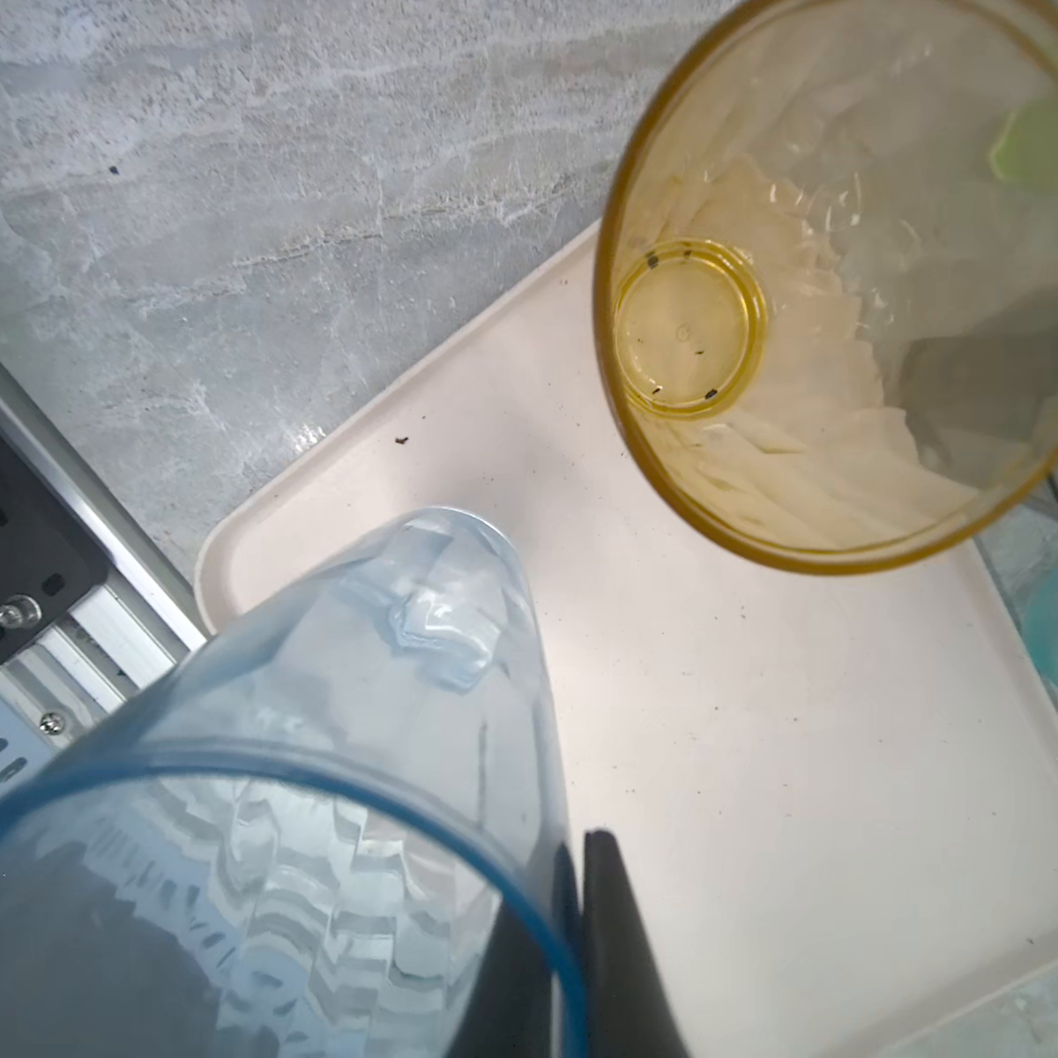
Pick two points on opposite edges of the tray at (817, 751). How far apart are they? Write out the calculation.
Physical size ≈ 41.3 cm
Edge pixels: (380, 397), (1029, 975)
Size in the image = √((1029 − 380)² + (975 − 397)²) = 869 px
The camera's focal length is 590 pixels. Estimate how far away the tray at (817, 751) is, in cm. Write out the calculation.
Depth = focal length × physical size / size in the image = 590 × 41.3 / 869 = 28.0 cm
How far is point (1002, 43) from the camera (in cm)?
8.6
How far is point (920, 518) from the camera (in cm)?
10.6
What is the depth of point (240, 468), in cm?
24.0
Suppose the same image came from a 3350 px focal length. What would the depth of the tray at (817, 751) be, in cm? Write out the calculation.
Depth = focal length × physical size / size in the image = 3350 × 41.3 / 869 = 159.2 cm
